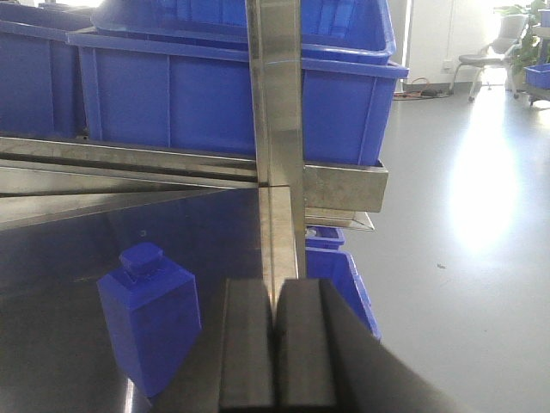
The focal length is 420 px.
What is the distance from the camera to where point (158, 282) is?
0.273 metres

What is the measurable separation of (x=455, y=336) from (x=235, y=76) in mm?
1204

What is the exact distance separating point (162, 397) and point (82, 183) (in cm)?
59.3

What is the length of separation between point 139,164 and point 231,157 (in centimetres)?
13.7

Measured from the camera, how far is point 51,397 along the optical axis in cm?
26.7

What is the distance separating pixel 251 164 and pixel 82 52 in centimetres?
28.1

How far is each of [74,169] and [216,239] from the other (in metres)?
0.283

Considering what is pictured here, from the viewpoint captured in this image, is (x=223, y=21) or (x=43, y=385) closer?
(x=43, y=385)

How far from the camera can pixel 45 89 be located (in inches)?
25.28

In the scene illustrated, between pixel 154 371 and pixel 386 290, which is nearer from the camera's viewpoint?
pixel 154 371

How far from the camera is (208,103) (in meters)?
0.618

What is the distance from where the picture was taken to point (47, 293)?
37.1cm

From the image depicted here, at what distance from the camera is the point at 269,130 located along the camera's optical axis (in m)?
0.583

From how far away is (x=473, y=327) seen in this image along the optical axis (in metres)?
1.429

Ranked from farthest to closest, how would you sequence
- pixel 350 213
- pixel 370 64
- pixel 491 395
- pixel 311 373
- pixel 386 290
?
pixel 386 290 → pixel 491 395 → pixel 350 213 → pixel 370 64 → pixel 311 373

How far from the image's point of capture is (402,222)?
2129mm

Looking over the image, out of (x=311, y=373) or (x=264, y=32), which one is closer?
(x=311, y=373)

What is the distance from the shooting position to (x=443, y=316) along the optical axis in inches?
58.51

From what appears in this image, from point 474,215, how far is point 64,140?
2021 mm

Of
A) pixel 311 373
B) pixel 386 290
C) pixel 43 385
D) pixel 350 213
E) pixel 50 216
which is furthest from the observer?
pixel 386 290

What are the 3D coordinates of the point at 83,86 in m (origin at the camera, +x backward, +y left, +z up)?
(-0.620, 0.274, 0.154)

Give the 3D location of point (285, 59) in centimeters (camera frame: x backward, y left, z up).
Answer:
(-54.4, -1.6, 17.0)

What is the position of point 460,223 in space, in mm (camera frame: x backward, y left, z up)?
(-2079, -912, -148)
